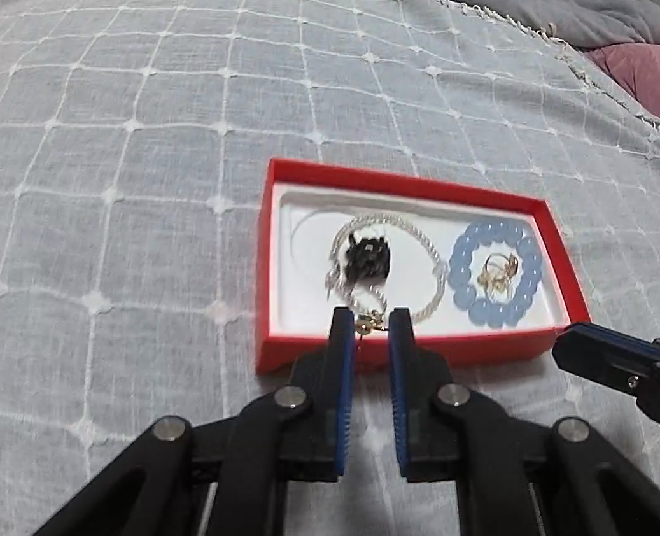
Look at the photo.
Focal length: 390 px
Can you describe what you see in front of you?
My black gripper jaws are reaching toward an open red-rimmed box with a white interior. Inside are a pearl-like beaded loop, a small black claw clip, a blue beaded bracelet and some small gold-coloured jewellery. The box rests on a grey cloth with a white grid pattern.
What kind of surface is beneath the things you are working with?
They are on a light grey fabric cover with a white grid pattern.
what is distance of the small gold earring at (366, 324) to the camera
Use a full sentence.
The picture puts the small gold earring at (366, 324) at a depth of 17.5 cm.
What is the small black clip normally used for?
Holding hair in place
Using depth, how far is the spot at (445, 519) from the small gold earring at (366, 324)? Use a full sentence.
The actual distance between the spot at (445, 519) and the small gold earring at (366, 324) is close to 11.7 cm.
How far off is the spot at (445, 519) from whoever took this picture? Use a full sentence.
The z-distance from the camera to the spot at (445, 519) is 17.0 cm.
